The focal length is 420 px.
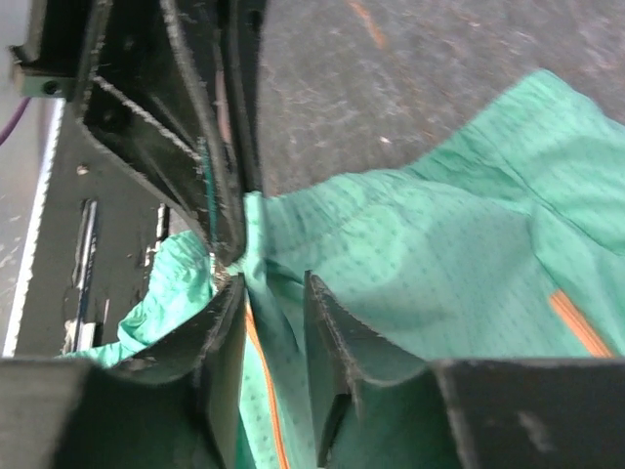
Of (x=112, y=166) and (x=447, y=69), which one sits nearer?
(x=447, y=69)

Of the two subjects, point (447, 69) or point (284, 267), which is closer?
point (284, 267)

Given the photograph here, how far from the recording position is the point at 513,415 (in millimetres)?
32

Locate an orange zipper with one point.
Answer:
[272,402]

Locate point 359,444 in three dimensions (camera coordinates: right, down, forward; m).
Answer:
(0.007, 0.030, 0.061)

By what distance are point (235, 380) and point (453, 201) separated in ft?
0.405

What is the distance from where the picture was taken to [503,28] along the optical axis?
29.8 centimetres

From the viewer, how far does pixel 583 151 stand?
0.225m

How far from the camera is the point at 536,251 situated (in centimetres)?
21.9

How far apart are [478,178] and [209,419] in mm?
210

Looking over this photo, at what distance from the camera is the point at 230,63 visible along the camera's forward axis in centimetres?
13.6

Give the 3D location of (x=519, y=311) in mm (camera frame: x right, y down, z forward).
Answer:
(96, 36, 204)

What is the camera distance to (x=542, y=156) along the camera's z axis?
22.7 cm

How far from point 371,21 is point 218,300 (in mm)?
287

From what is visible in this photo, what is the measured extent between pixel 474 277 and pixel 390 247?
0.147 ft

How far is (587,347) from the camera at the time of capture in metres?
0.207

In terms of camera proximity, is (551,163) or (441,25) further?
(441,25)

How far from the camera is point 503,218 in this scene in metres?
0.207
